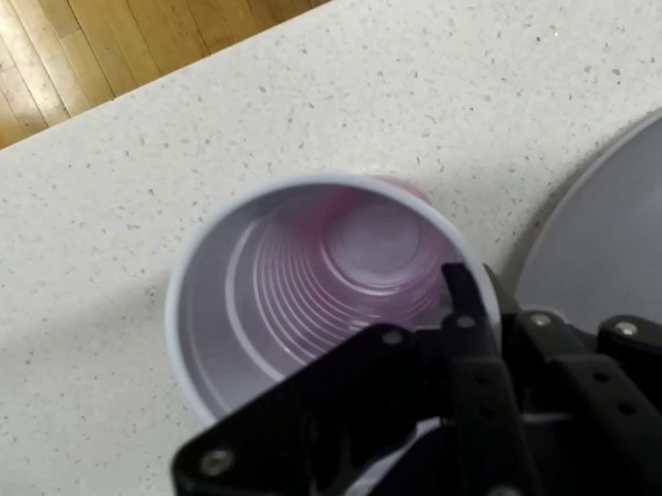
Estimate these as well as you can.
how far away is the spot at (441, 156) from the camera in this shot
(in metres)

0.244

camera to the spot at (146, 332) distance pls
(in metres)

0.301

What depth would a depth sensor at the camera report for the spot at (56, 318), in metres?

0.309

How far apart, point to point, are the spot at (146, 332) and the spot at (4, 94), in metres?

1.202

